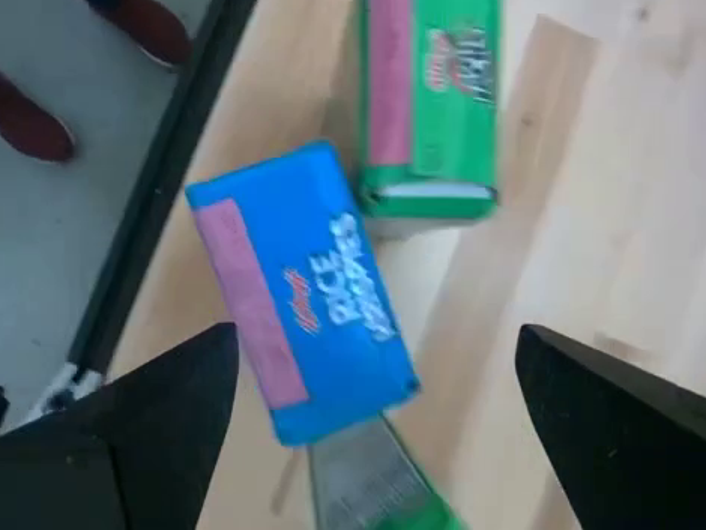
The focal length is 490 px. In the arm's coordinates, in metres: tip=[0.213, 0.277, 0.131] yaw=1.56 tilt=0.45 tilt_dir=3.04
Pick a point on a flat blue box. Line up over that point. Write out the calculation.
Flat blue box: pixel (299, 313)
Spot straight below the gripper: (371, 338)
Error right in the picture ≈ -0.019 m
Error up in the picture ≈ 0.007 m
Picture right, in the arm's axes = (cos(yaw), sin(yaw)) = (cos(1.56), sin(1.56)) = (0.011, 1.000)
Picture up, in the arm's axes = (-sin(yaw), cos(yaw)) = (-1.000, 0.011)
Move = error right × picture right + error up × picture up = -0.019 × (0.011, 1.000) + 0.007 × (-1.000, 0.011) = (-0.007, -0.019) m
Target = tip + move = (0.213, 0.277) + (-0.007, -0.019) = (0.206, 0.258) m
Distance to move = √((-0.007)² + (-0.019)²) = 0.02025 m
Lined up before moving (within 0.02 m)? 0.02025 ≥ 0.02, so no
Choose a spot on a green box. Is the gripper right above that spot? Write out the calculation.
Green box: pixel (430, 96)
Spot straight below the gripper: (371, 338)
Error right in the picture ≈ 0.014 m
Error up in the picture ≈ 0.062 m
Picture right, in the arm's axes = (cos(yaw), sin(yaw)) = (cos(1.56), sin(1.56)) = (0.011, 1.000)
Picture up, in the arm's axes = (-sin(yaw), cos(yaw)) = (-1.000, 0.011)
Move = error right × picture right + error up × picture up = 0.014 × (0.011, 1.000) + 0.062 × (-1.000, 0.011) = (-0.062, 0.015) m
Target = tip + move = (0.213, 0.277) + (-0.062, 0.015) = (0.151, 0.292) m
Distance to move = √((-0.062)² + 0.015²) = 0.064 m
Lined up (within 0.02 m)? 0.064 ≥ 0.02, so no
